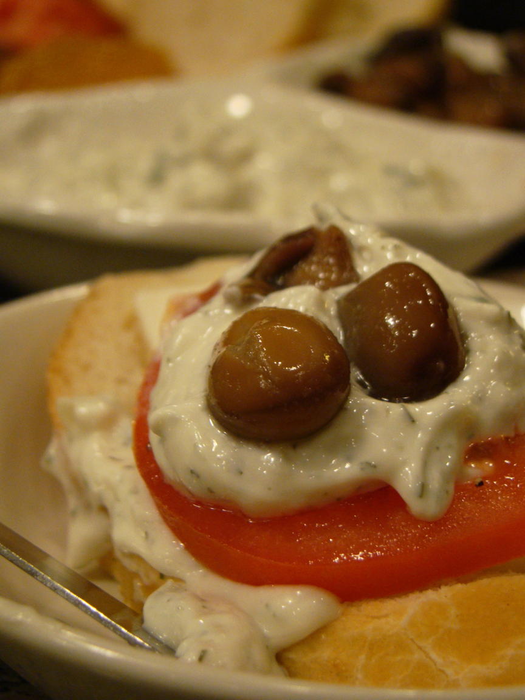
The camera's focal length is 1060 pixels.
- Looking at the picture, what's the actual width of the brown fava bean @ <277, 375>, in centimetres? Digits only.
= 1.6
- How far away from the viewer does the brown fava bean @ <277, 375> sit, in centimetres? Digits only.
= 11.8
